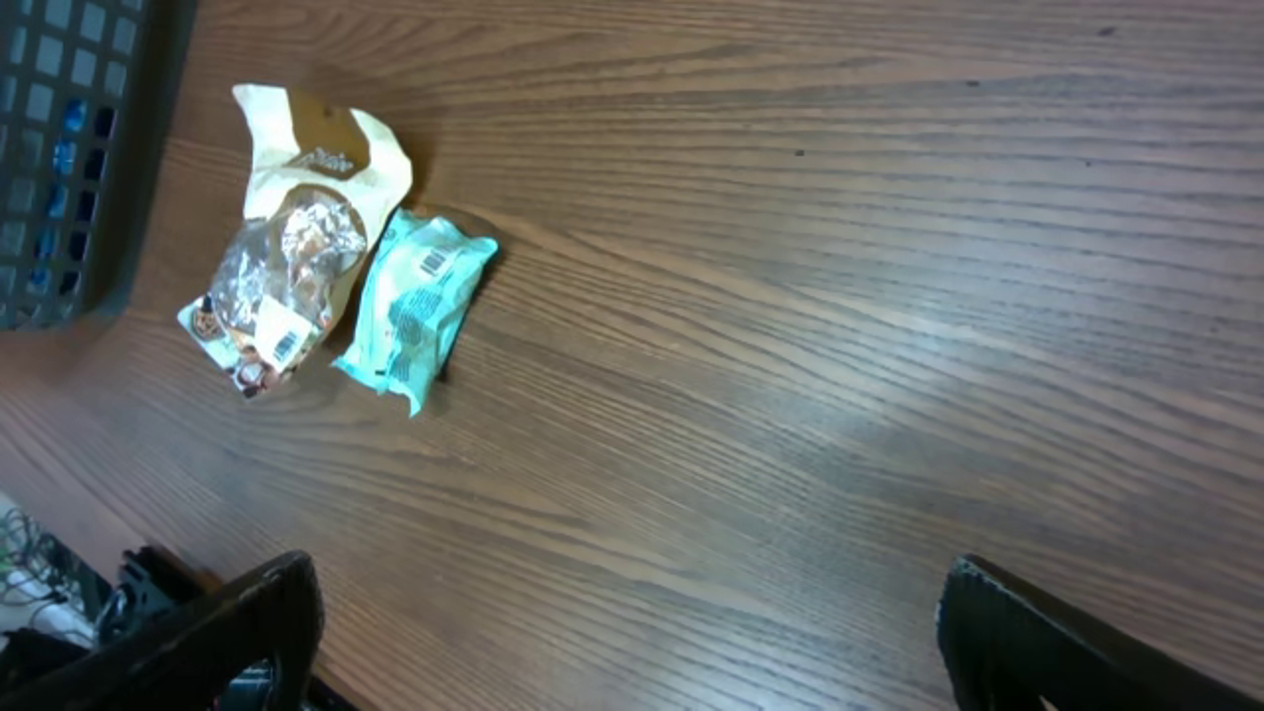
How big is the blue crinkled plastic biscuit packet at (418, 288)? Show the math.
True size: about 12.0 cm
Endpoints: (372, 389), (449, 222)
Size in the image = sqrt((449 - 372)^2 + (389 - 222)^2) = 184 px
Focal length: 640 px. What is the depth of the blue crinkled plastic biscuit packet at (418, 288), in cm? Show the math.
Depth = focal length * true size / size in the image = 640 * 12.0 / 184 = 41.7 cm
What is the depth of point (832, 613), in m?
0.321
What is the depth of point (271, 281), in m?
0.446
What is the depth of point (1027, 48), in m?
0.290
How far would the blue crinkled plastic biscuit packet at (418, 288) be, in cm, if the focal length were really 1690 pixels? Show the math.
Depth = focal length * true size / size in the image = 1690 * 12.0 / 184 = 110.2 cm
